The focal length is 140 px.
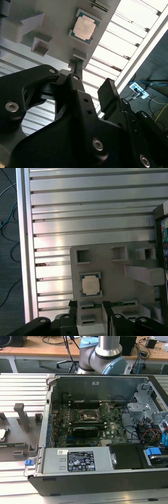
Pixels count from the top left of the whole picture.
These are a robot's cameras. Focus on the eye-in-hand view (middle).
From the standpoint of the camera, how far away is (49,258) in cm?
37.1

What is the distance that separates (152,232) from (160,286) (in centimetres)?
14.7

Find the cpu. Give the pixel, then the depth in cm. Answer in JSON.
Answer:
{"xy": [91, 284], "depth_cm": 35.0}

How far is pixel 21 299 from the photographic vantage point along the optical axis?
116.4 cm

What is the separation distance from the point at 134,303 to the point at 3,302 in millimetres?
1189

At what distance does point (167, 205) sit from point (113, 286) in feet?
0.757

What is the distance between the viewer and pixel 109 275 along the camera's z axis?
368mm

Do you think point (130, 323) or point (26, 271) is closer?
point (130, 323)

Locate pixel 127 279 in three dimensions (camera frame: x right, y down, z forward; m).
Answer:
(0.115, 0.073, 0.370)

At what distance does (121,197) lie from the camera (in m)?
0.386

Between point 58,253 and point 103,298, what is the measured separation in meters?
0.167

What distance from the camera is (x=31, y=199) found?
0.376 meters

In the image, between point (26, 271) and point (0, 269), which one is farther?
point (0, 269)

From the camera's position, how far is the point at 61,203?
37.9cm

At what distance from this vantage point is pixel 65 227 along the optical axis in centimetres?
37.6

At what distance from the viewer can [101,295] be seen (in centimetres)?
35.2

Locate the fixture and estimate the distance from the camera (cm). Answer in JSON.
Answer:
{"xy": [117, 269], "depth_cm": 37.0}

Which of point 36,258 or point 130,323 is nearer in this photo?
point 130,323

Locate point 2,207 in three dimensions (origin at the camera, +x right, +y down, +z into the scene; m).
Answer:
(-0.713, -0.387, 1.191)
